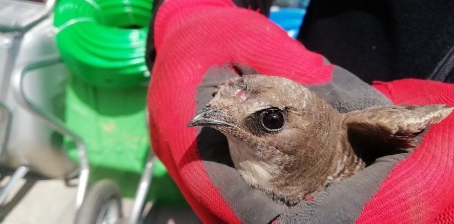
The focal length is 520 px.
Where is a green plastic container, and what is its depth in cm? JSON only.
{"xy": [116, 138], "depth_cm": 123.4}
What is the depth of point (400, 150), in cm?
72.8
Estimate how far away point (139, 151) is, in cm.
124.3
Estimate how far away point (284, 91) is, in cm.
67.4
